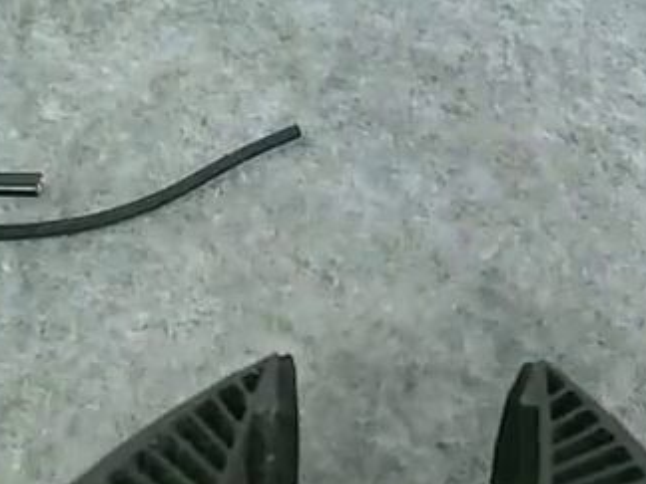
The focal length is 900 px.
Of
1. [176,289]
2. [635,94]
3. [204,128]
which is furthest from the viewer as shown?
[635,94]

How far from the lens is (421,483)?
0.181 meters

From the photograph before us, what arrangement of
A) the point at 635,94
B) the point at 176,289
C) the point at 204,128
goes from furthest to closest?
the point at 635,94 → the point at 204,128 → the point at 176,289

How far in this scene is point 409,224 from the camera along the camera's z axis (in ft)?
0.688

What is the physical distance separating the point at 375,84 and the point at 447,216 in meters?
0.041

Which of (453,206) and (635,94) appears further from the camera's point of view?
(635,94)

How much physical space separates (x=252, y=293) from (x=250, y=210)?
0.021 m

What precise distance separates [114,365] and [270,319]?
0.107 feet

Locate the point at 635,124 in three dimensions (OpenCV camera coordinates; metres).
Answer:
(0.084, -0.032, 0.238)

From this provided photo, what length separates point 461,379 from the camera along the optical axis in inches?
7.61

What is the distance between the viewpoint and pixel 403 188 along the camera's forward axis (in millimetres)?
214

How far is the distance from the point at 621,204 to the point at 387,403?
84mm

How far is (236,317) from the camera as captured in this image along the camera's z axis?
0.191 meters

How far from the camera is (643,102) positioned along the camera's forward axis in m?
0.242

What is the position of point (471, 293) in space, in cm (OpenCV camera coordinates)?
(3.4, 1.2, 20.4)

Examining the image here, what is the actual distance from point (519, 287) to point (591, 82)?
0.071 metres

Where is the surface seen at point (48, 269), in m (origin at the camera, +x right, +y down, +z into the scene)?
(-0.056, 0.006, 0.189)

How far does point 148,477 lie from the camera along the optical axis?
0.102 metres

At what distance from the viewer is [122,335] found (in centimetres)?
18.5

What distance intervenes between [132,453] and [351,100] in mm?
139

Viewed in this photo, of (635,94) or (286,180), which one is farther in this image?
(635,94)

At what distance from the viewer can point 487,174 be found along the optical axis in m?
0.221
